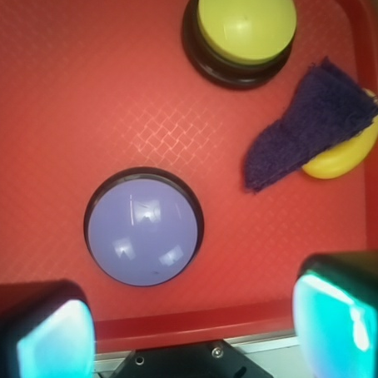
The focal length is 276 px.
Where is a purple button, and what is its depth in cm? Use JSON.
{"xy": [142, 232], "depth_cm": 17.8}
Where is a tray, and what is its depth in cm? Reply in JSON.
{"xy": [28, 120], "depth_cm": 19.5}
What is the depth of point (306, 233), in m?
0.232
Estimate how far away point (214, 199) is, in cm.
21.8
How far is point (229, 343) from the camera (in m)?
0.224
